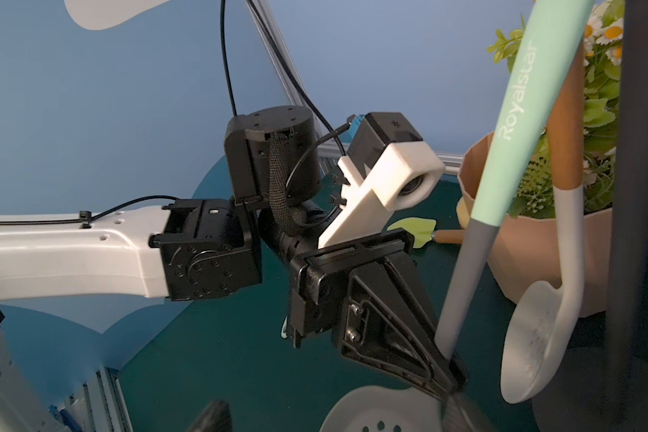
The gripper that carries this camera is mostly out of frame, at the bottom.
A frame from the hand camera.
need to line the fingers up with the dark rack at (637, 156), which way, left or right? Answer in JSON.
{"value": "right"}
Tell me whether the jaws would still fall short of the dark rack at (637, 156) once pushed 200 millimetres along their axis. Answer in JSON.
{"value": false}
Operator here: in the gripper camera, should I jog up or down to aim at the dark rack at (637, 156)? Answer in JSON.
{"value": "up"}
